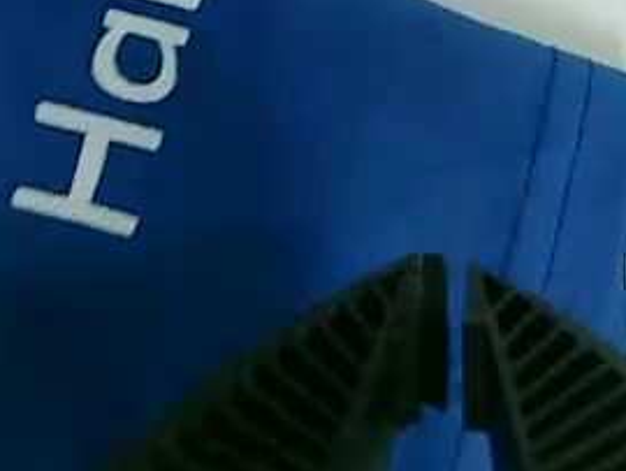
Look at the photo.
How far apart, point to point, are the point at 583,244 and the point at 8,89, in inches? Answer in JSON. Answer: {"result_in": 3.5}
Estimate the distance between the camera and the point at 583,244. Give it in inches. Answer in JSON. Answer: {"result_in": 6.3}
Estimate the camera's range to the point at 460,110. Give it in inches. Answer in JSON. Answer: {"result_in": 6.2}
Is the camera more than 9in away from the point at 8,89? Answer in JSON. Answer: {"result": false}
What is the depth value of the point at 573,87, in inches? Answer in JSON. Answer: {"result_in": 6.3}
What depth would a depth sensor at the camera report for the point at 443,70, in inches? Answer in JSON. Answer: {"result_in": 6.2}
Based on this photo, what's the distance between the point at 443,70 and the point at 130,279, in inches? Answer in JSON. Answer: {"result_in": 2.2}
Where along the depth axis is the point at 130,279, counting from the camera, in inches? Answer in JSON. Answer: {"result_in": 6.3}
